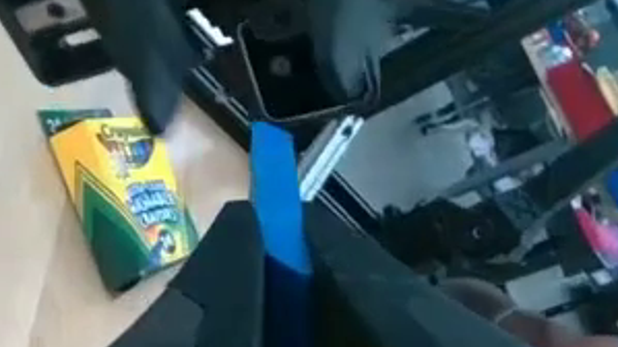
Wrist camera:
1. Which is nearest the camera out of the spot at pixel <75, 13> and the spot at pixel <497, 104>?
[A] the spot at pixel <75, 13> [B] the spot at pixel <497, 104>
[A]
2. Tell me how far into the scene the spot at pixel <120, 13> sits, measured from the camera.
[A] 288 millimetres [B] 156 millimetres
[B]
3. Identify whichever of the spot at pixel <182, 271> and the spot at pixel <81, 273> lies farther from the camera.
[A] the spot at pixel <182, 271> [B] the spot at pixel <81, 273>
[B]
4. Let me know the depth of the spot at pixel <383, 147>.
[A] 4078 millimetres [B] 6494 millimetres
[A]
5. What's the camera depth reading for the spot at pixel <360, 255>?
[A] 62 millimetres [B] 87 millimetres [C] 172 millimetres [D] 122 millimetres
[B]
